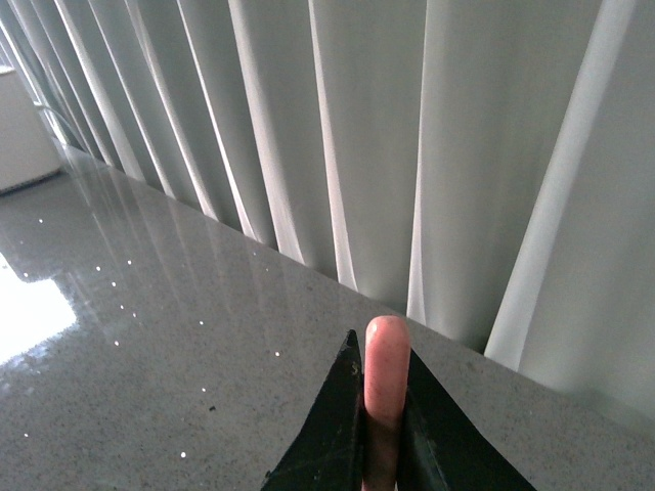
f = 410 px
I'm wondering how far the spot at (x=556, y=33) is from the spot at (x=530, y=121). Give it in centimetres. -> 7.5 cm
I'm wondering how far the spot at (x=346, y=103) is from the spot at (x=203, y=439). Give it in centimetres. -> 42.7 cm
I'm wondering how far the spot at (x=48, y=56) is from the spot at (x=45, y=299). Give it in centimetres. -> 80.2 cm
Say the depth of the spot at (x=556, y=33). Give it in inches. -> 12.9 in
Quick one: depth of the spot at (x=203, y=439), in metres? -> 0.477 m
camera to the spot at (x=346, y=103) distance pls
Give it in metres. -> 0.468 m
